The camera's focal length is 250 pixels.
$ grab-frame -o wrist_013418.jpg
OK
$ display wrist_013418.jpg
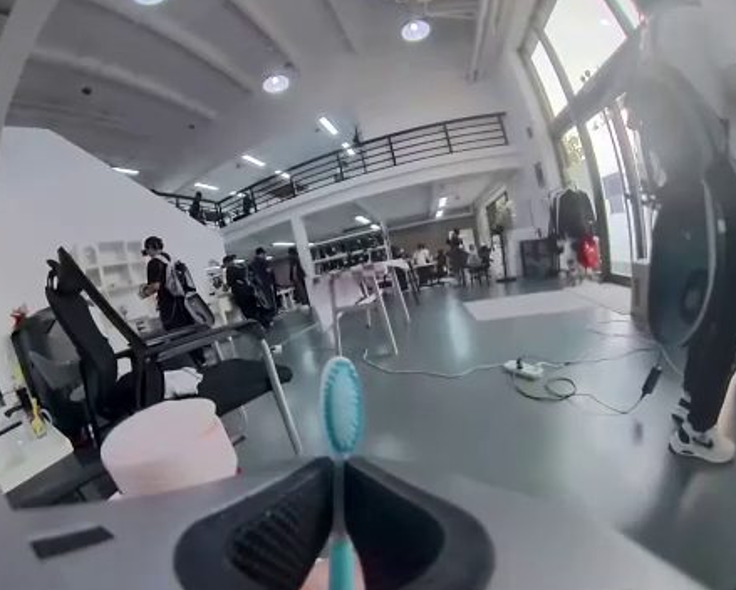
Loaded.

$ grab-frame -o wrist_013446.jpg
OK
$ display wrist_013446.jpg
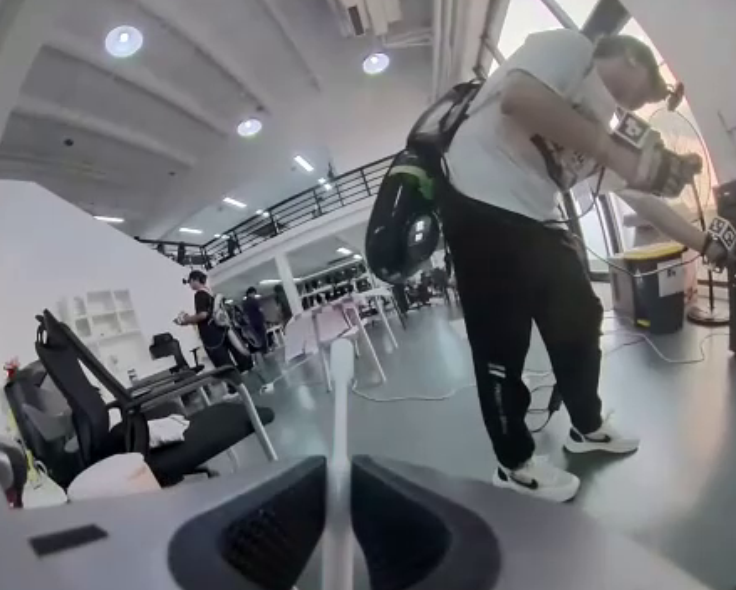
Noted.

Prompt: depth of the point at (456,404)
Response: Approx. 1.36 metres

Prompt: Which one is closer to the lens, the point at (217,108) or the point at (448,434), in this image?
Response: The point at (448,434)

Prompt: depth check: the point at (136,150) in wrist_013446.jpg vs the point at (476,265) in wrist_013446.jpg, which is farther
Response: The point at (136,150) in wrist_013446.jpg

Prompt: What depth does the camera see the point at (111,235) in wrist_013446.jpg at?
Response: Approx. 2.64 metres

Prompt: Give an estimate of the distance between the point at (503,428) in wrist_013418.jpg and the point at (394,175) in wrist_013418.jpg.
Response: Approx. 5.39 metres

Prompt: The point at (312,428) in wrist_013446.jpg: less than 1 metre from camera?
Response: No

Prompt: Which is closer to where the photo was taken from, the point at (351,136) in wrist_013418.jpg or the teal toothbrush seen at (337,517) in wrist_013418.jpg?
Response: The teal toothbrush seen at (337,517) in wrist_013418.jpg

